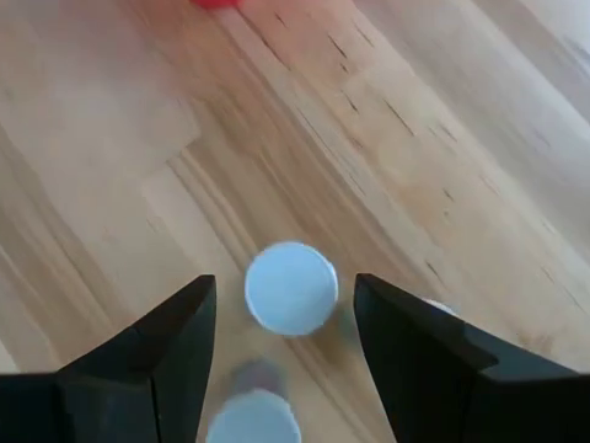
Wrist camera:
lateral offset of the white cap at [253, 420] from the gripper fingers? Roughly is fine.
=> 1 cm to the left
how far is the white cap at [253, 420] off the gripper line vertically in the hand cam
Roughly is fine.
=> 3 cm down
